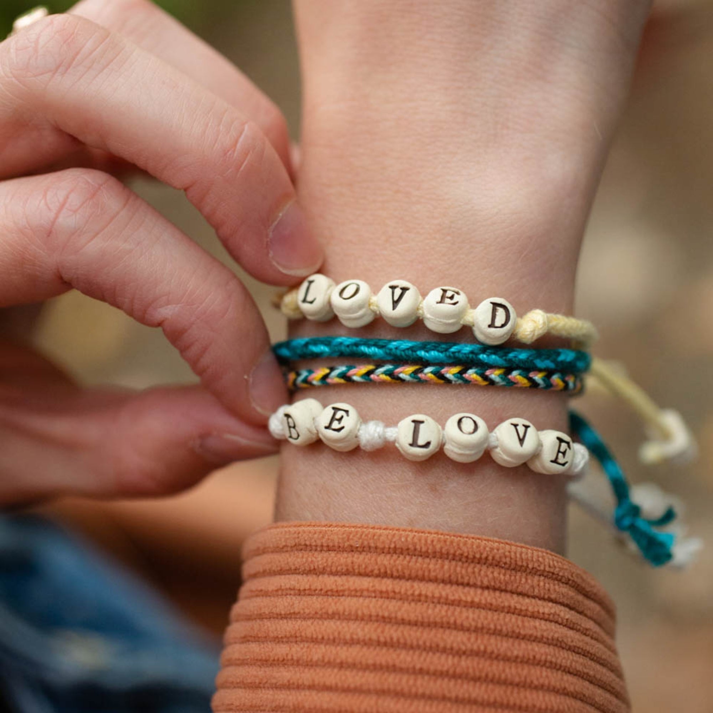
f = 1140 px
**How far away from the viewer does the letter bead with l seen at (316,297) sit in meters? Answer in JSON.**
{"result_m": 0.207}

**Distance of the letter bead with e seen at (339,426) from the lens in meters? Answer in JSON.**
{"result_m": 0.198}

**So how far away from us is the teal cord tie seen at (432,353) in this picture in meters? Answer in JSON.**
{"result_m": 0.198}

**Roughly how far is the letter bead with e seen at (339,426) from the teal cord tie seen at (432,353) in the actual scene in meters? Answer in JSON.**
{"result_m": 0.021}

